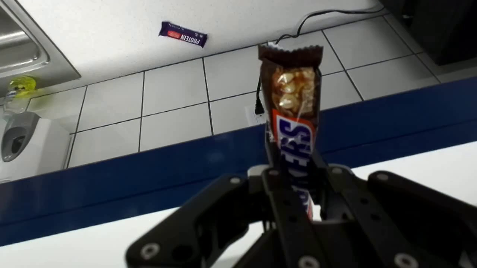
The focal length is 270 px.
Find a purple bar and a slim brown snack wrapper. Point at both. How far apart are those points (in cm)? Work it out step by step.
Purple bar: at (182, 34), depth ≈ 82.3 cm
Slim brown snack wrapper: at (294, 89), depth ≈ 13.3 cm
Difference in the image plane ≈ 34.0 cm
Depth difference = 82.3 - 13.3 = 69.0 cm
Total distance = √(difference in the image plane² + depth difference²) = √(34.0² + 69.0²) = 76.9 cm
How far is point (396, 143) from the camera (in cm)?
25.8
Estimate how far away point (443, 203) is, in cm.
10.0
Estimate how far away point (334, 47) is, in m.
0.848
